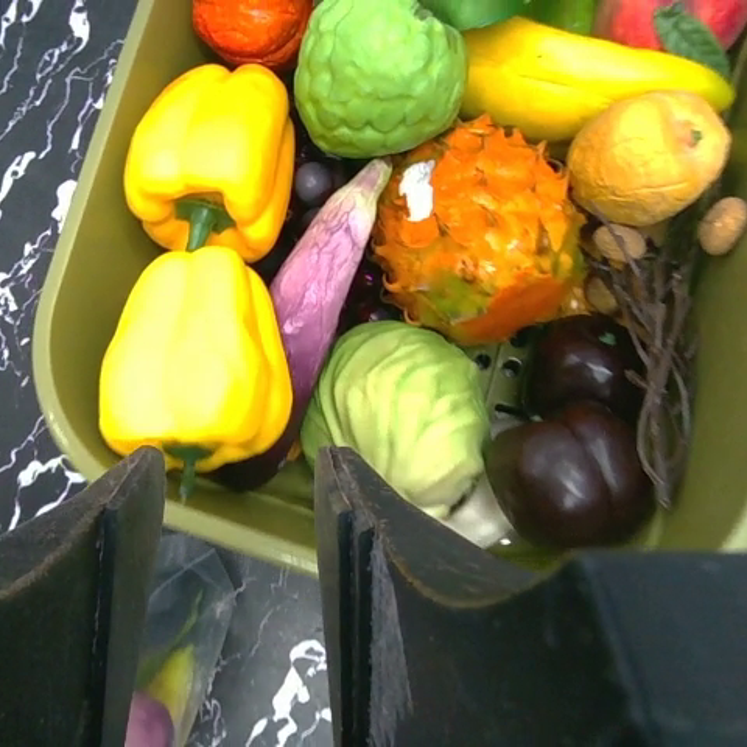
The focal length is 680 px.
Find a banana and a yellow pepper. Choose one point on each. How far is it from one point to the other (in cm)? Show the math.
Banana: at (547, 73), depth ≈ 31.6 cm
Yellow pepper: at (212, 151), depth ≈ 27.6 cm
Difference across the image ≈ 16.2 cm
Depth difference = 31.6 - 27.6 = 4.0 cm
Total distance = √(difference across the image² + depth difference²) = √(16.2² + 4.0²) = 16.7 cm
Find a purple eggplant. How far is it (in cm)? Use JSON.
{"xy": [313, 280], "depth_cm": 30.2}
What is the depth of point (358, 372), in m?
0.300
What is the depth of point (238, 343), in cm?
25.4
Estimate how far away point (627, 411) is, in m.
0.292
